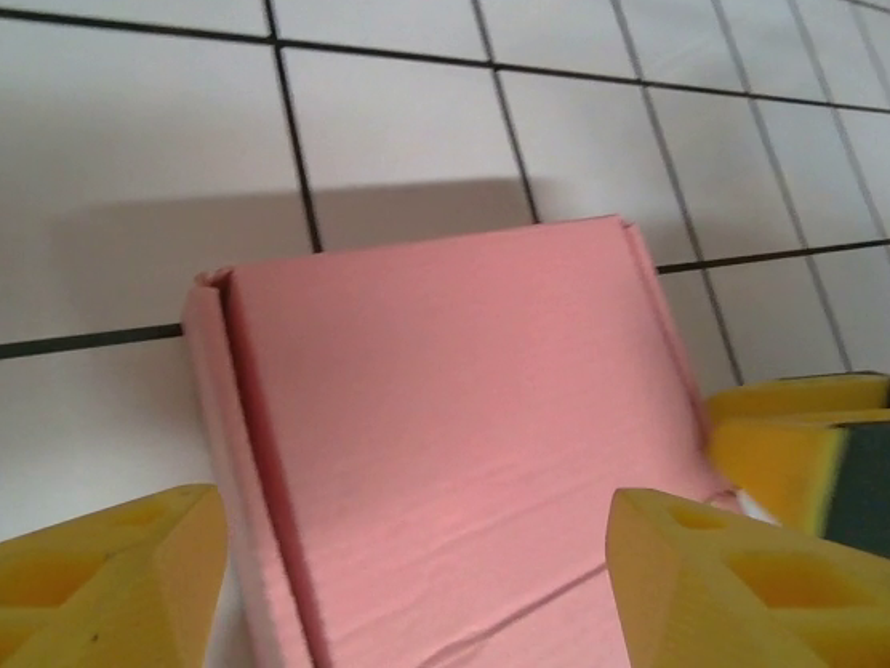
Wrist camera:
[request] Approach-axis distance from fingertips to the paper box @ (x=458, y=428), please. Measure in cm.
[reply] Approximately 6.6 cm.
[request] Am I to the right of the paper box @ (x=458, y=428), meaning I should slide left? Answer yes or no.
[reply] No.
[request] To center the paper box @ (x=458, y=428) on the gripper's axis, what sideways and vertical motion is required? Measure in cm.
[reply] Right 1.2 cm, down 3.6 cm.
